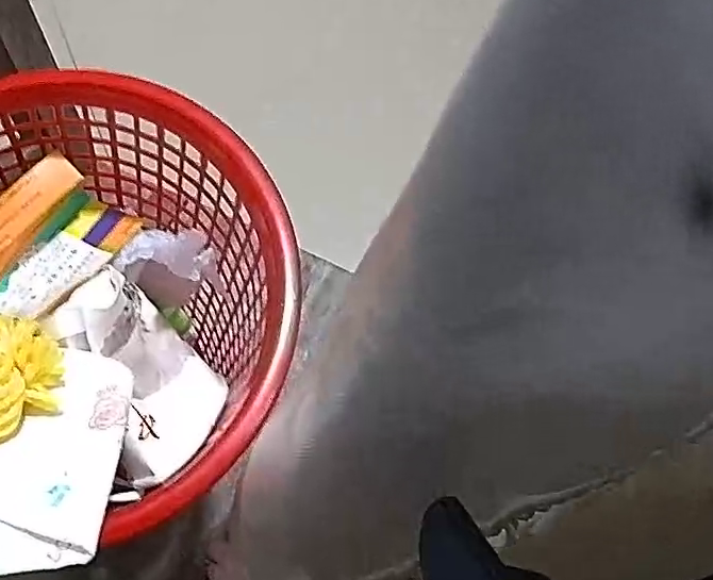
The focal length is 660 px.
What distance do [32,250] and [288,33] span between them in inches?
27.08

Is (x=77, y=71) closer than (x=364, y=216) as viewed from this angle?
Yes

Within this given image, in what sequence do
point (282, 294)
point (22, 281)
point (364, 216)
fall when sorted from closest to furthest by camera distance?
point (282, 294), point (22, 281), point (364, 216)

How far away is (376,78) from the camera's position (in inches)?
34.88

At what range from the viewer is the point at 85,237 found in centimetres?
30.8

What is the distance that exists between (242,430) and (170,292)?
0.111 metres

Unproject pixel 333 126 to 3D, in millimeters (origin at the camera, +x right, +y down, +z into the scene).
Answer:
(-24, -212, 836)

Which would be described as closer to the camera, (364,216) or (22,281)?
(22,281)

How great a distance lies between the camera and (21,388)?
0.698ft

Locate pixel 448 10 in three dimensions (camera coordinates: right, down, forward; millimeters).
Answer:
(166, -443, 982)

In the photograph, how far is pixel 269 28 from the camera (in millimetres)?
886

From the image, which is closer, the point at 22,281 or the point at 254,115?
the point at 22,281

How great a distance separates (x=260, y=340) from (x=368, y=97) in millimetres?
670

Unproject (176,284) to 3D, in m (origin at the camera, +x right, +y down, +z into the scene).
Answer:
(-0.085, -0.003, 0.304)

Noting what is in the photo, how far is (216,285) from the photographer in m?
0.295

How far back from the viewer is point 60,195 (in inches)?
11.32

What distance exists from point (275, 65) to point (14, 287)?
0.648 meters

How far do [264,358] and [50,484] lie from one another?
0.291 ft

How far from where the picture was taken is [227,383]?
0.305m

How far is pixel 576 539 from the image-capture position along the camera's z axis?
2.417ft

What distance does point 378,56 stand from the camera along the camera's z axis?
0.905 metres

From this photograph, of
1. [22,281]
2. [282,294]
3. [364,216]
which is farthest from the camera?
[364,216]

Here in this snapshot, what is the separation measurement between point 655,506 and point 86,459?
0.789 metres
